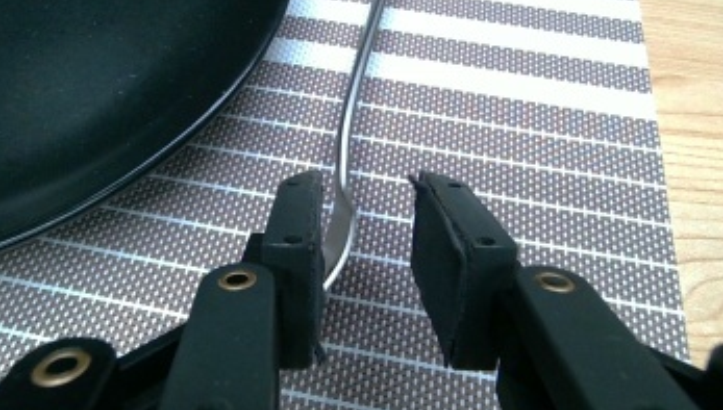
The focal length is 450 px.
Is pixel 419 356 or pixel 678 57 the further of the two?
pixel 678 57

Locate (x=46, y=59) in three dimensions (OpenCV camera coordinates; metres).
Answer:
(-0.102, -0.047, 0.138)

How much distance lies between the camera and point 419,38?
0.528 ft

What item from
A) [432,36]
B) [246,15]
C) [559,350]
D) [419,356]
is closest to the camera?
[559,350]

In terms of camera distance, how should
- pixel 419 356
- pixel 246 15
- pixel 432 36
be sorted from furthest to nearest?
pixel 432 36 → pixel 246 15 → pixel 419 356

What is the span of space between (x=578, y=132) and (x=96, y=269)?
0.15 meters

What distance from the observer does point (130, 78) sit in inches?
5.35

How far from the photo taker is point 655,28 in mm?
171

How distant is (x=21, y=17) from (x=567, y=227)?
189 millimetres

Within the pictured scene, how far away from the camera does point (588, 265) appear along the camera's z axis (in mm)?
130

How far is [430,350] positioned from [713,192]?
0.10 m

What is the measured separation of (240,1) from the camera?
0.14 meters

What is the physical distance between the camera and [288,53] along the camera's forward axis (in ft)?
0.51

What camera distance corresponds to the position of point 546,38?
0.540ft

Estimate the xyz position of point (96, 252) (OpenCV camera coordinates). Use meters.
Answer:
(-0.073, 0.013, 0.121)

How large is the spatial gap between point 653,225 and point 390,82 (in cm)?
9.0

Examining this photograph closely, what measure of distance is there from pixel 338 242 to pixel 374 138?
0.120 ft

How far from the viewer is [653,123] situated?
0.15 m

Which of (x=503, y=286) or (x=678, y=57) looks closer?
(x=503, y=286)

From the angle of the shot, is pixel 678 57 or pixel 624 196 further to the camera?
pixel 678 57

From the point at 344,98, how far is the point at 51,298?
10.2cm

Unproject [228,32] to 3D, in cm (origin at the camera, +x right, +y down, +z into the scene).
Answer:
(-4.2, -5.4, 13.7)

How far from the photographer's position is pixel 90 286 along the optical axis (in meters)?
0.12
